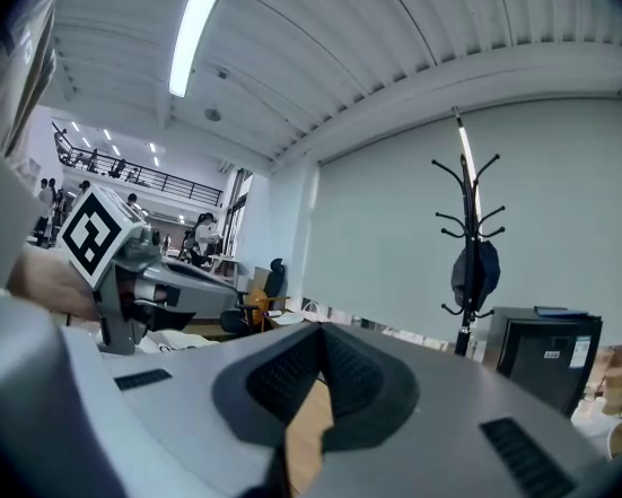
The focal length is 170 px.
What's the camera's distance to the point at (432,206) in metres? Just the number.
1.10
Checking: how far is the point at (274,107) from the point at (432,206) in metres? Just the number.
2.09
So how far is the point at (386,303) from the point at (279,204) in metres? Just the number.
2.05
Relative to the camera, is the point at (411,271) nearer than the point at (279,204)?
Yes
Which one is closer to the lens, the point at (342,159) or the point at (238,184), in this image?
point at (342,159)
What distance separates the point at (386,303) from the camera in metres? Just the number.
1.29
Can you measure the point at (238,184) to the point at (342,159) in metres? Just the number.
6.00
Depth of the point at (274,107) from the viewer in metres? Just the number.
1.71
